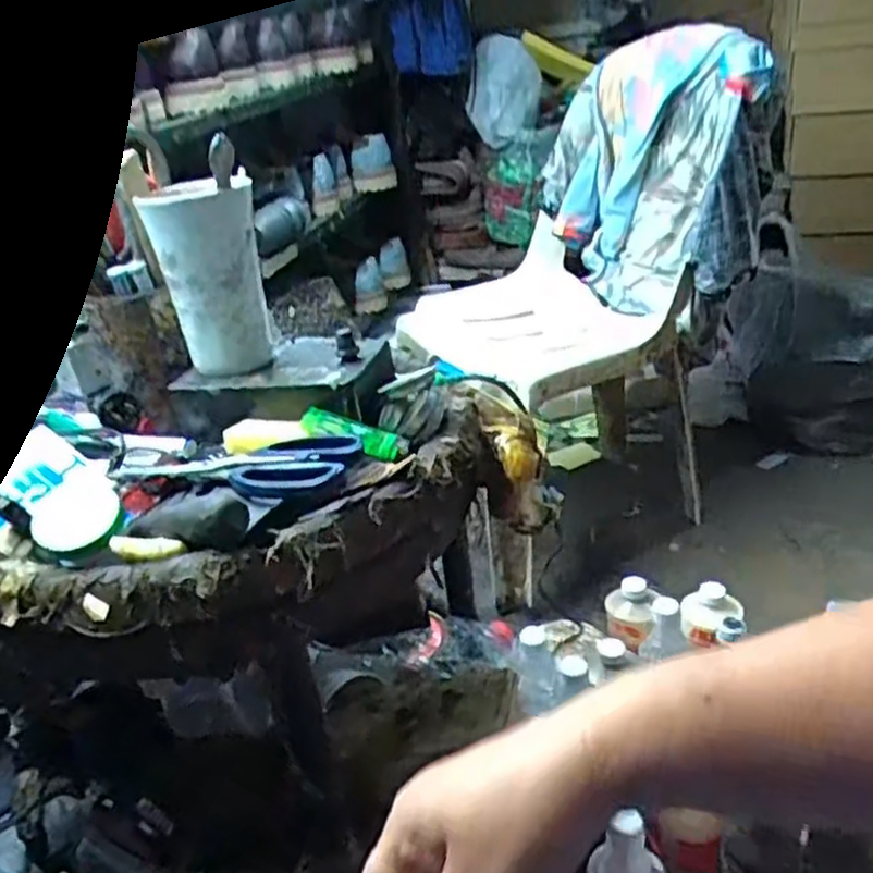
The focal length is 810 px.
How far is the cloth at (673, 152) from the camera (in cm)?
126.2
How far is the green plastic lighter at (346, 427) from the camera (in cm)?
57.9
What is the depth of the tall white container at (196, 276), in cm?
62.6
